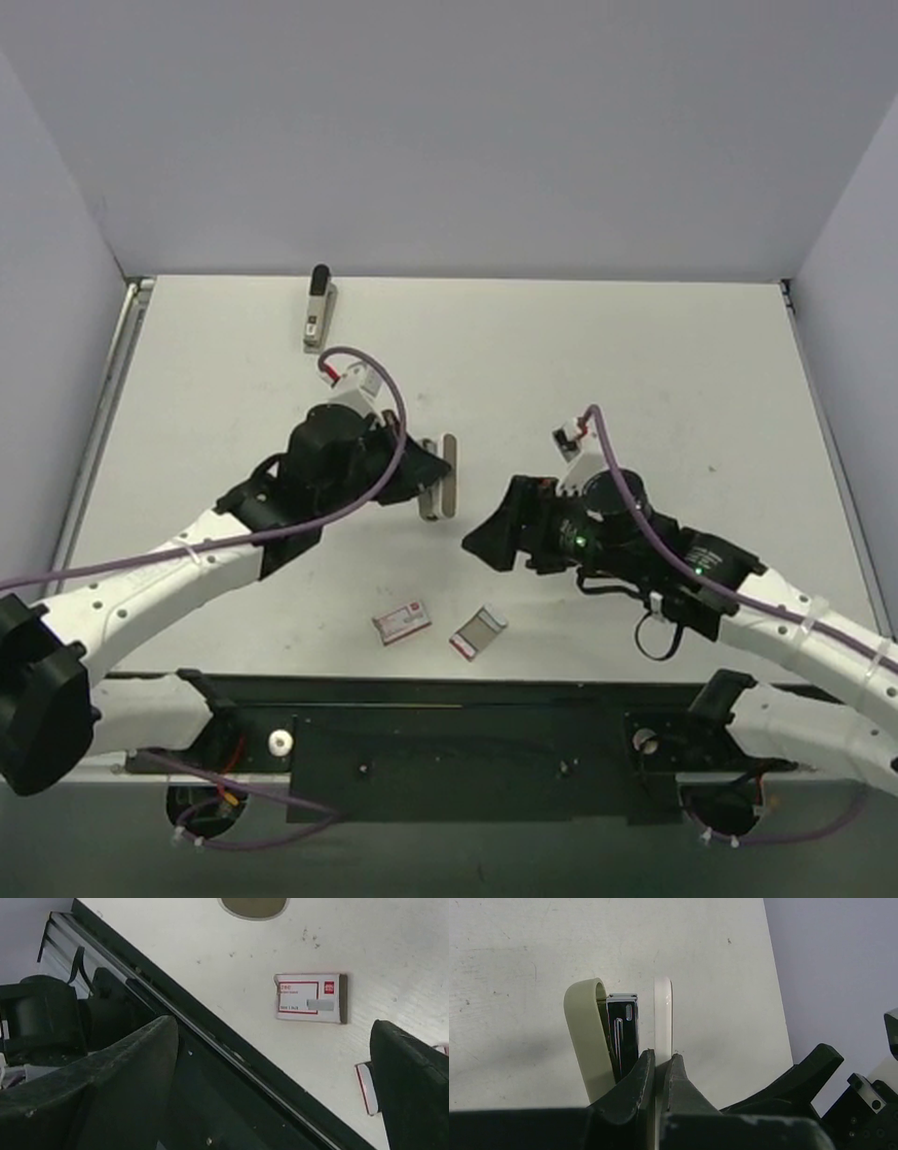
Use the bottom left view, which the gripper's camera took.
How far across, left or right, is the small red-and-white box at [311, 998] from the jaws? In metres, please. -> 0.028 m right.
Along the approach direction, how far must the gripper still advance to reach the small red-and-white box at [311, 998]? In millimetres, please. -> 118 mm.
